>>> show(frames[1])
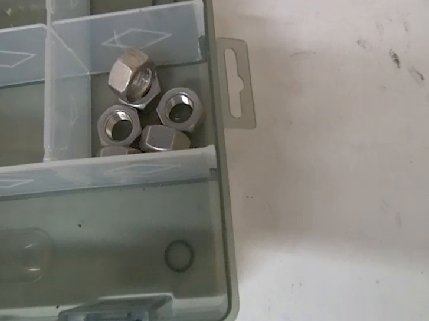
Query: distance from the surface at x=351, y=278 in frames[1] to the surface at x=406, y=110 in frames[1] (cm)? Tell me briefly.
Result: About 8.9 cm apart.
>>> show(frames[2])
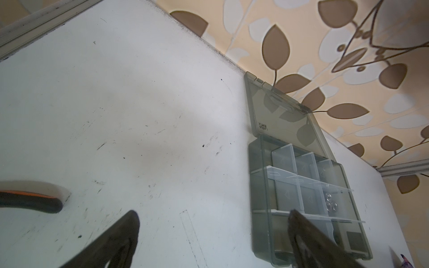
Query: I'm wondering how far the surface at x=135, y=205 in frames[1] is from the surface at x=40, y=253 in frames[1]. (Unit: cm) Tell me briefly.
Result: I get 5.8 cm.
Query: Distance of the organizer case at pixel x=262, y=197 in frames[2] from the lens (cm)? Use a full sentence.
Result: The camera is 25.7 cm from the organizer case at pixel x=262, y=197 in frames[2].
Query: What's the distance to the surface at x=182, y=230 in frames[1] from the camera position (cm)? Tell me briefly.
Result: 21.1 cm.
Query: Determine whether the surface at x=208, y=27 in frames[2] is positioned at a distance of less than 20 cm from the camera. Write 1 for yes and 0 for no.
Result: 0
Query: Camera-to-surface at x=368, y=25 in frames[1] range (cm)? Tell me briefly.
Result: About 23.7 cm from the camera.
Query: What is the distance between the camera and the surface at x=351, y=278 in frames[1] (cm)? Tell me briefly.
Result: The surface at x=351, y=278 in frames[1] sits about 20.6 cm away.
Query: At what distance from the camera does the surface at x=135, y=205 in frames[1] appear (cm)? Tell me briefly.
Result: Maybe 21.4 cm.
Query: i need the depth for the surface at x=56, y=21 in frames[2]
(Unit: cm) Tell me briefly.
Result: Estimated at 24.0 cm.
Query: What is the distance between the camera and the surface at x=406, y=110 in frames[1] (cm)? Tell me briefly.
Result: It's roughly 22.5 cm from the lens.
